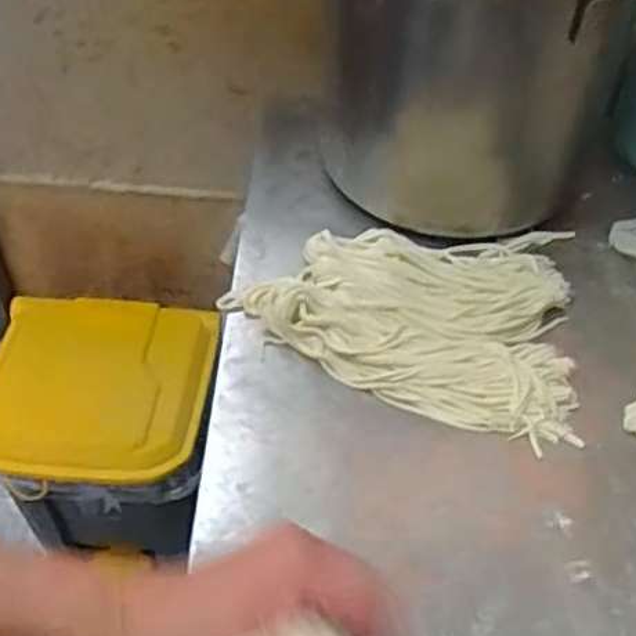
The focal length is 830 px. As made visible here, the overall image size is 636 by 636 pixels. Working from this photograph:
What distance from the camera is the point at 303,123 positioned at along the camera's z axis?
2.625ft

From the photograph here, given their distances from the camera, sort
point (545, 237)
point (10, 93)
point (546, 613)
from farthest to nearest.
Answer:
point (10, 93)
point (545, 237)
point (546, 613)

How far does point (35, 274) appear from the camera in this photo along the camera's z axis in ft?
3.808

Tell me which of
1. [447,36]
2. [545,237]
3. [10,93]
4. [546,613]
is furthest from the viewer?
[10,93]

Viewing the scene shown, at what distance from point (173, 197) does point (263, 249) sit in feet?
1.320

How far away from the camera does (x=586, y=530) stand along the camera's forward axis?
51.4 cm

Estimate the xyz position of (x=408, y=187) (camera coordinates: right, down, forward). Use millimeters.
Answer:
(75, -105, 680)

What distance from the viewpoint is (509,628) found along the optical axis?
47.4 centimetres

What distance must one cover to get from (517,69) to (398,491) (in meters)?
0.318

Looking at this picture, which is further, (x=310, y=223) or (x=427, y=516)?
(x=310, y=223)

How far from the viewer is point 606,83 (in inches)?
26.13

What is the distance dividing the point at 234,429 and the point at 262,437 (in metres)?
0.020

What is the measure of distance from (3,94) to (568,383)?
736mm

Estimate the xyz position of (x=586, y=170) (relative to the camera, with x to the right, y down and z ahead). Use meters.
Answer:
(0.240, -0.129, 0.733)

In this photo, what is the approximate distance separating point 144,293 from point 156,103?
0.285m

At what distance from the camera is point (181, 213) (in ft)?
3.520

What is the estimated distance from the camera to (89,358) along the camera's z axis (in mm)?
1066

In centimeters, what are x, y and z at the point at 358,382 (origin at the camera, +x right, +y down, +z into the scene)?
(3.0, 4.7, 58.7)

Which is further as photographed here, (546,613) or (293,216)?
(293,216)

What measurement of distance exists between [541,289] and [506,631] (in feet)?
0.878

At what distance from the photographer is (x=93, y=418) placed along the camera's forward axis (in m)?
1.042

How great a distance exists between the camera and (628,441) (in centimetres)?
55.7

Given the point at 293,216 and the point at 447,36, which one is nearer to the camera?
the point at 447,36
